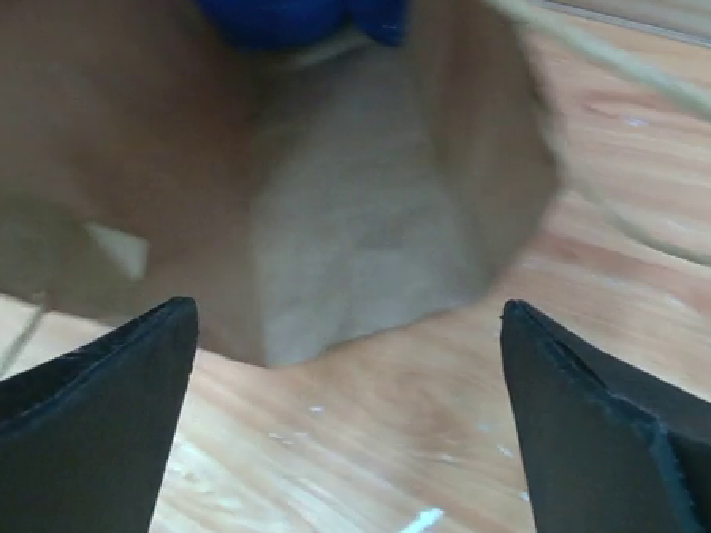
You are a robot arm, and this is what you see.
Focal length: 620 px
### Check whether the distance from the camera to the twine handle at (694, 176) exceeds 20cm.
yes

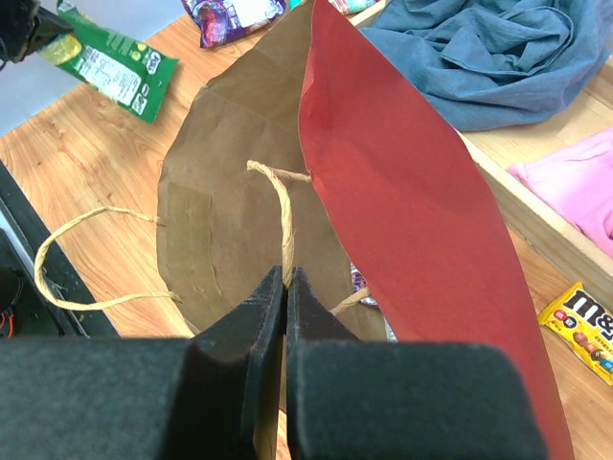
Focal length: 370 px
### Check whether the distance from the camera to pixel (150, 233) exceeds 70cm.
no

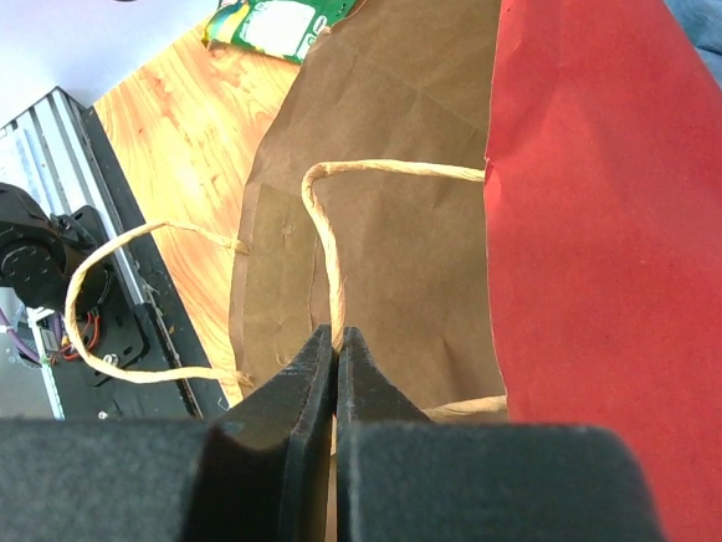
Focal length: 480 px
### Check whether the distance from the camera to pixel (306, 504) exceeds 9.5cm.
no

